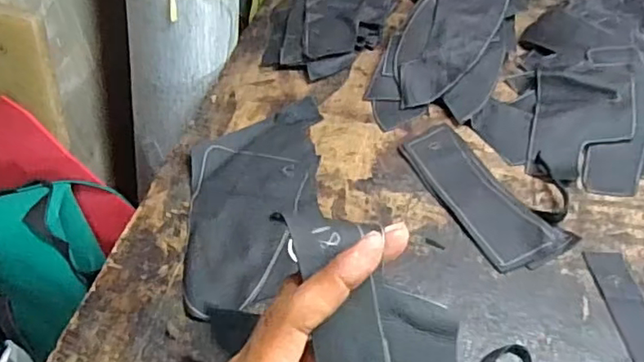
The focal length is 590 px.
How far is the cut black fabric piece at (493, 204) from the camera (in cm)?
50.1
